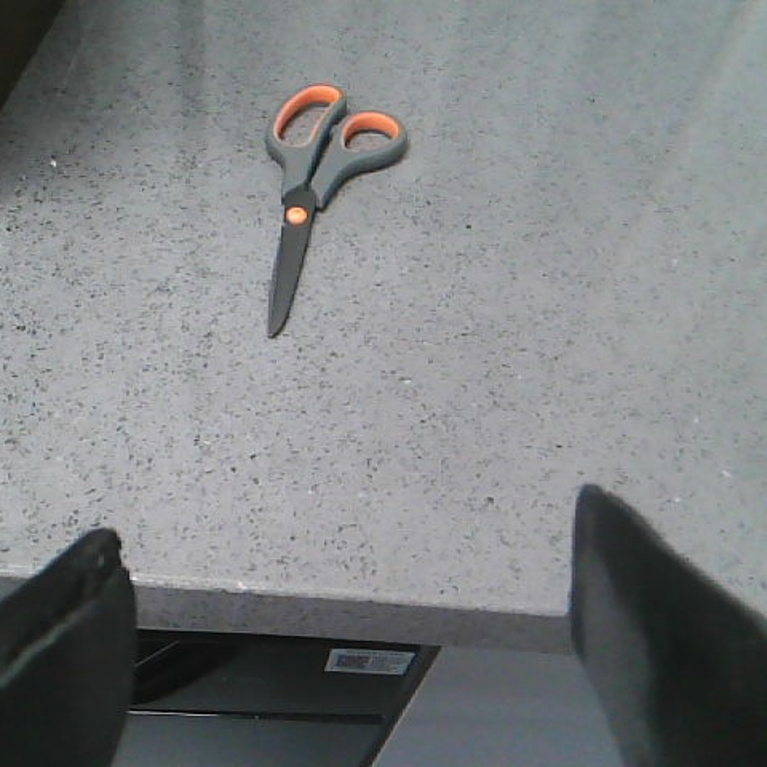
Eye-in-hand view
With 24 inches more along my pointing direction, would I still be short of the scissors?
no

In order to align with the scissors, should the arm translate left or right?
Confirmed: left.

